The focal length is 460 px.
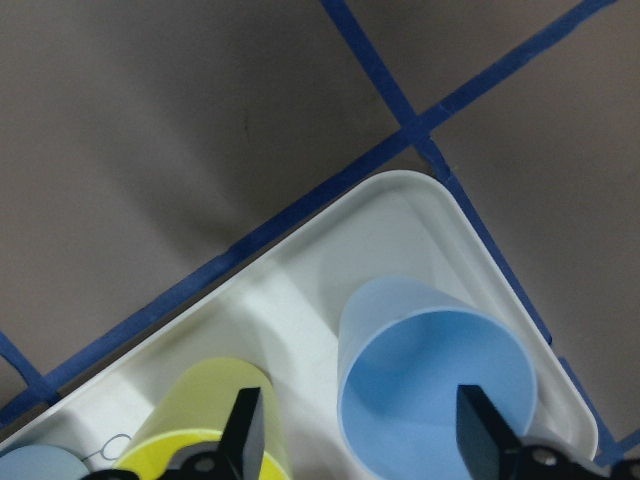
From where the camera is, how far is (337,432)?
0.874ft

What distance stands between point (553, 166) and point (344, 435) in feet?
0.59

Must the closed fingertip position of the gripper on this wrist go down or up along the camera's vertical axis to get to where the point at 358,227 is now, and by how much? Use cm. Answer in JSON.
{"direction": "up", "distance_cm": 6.5}

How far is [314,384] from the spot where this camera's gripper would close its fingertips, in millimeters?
103

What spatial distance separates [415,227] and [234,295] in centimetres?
10.2

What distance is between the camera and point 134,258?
0.24 m

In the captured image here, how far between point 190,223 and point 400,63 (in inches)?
5.27

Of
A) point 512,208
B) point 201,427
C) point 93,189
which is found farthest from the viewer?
point 512,208

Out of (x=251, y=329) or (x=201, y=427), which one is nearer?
(x=201, y=427)

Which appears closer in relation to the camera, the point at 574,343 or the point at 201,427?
the point at 201,427

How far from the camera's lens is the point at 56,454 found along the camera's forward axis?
9.62 inches

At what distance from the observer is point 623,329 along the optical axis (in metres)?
0.27

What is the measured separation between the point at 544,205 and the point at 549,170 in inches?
0.75

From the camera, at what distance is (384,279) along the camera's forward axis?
0.815 ft

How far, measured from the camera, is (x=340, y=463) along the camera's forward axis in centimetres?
27.0

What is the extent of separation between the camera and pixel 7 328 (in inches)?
9.41

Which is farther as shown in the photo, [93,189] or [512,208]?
[512,208]

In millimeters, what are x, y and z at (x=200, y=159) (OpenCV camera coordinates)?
(-61, -41, 233)

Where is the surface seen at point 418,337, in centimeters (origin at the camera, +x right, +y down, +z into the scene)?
(5.3, 5.3, 25.5)

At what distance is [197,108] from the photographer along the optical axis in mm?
228

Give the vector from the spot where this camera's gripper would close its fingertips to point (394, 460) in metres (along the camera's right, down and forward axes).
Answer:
(0.017, 0.033, 0.031)

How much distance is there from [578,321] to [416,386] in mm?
109

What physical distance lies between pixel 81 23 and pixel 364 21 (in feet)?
0.44

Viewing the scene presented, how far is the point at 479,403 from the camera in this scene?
137 mm

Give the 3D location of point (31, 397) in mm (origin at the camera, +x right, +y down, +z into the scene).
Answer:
(-156, 83, 247)

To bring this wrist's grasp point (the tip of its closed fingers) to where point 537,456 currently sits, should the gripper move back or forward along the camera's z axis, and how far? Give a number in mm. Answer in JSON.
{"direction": "back", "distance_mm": 53}

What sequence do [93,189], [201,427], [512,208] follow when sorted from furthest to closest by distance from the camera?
[512,208] > [93,189] > [201,427]
